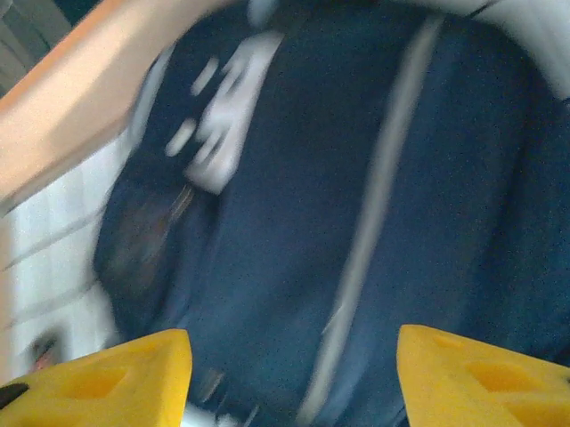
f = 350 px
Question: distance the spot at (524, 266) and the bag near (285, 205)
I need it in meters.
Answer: 0.151 m

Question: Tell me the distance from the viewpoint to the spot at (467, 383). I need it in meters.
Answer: 0.062 m

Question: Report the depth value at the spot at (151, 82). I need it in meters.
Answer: 0.356 m

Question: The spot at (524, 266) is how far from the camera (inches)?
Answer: 8.1 in

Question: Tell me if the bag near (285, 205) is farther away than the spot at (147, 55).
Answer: no

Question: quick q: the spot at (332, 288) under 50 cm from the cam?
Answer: yes

